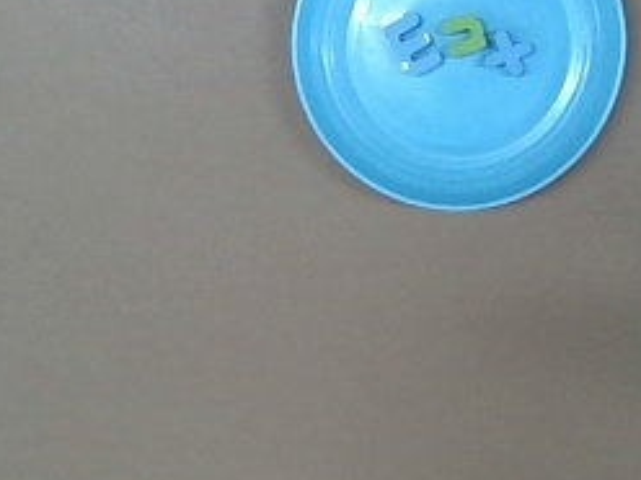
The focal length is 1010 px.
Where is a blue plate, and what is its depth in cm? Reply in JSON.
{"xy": [518, 135], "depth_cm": 62.0}
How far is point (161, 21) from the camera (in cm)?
63.6
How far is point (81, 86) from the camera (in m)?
0.644
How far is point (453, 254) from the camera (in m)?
0.641
